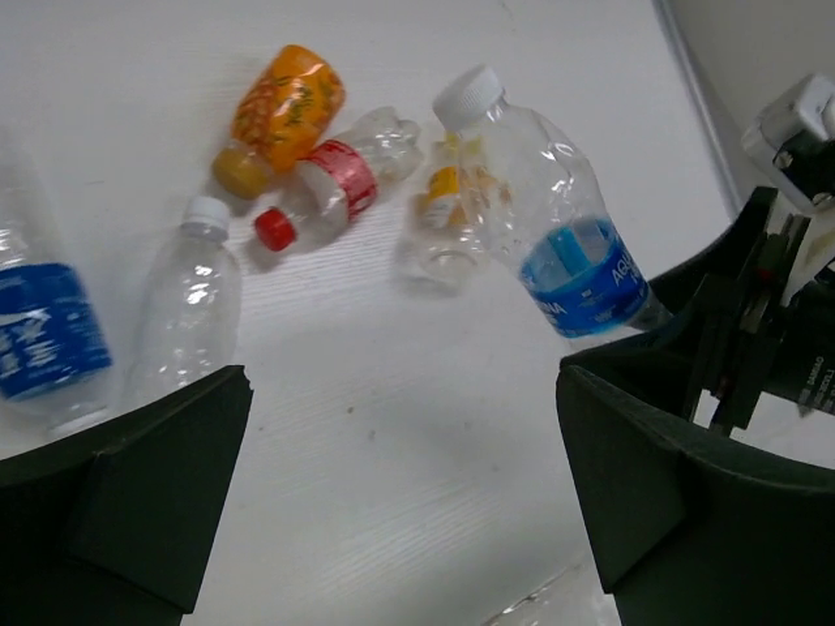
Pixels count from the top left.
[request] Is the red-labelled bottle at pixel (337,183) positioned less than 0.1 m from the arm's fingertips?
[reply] no
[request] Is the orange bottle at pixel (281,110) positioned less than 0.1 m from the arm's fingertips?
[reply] no
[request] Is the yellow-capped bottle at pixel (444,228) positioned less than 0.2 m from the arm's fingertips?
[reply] no
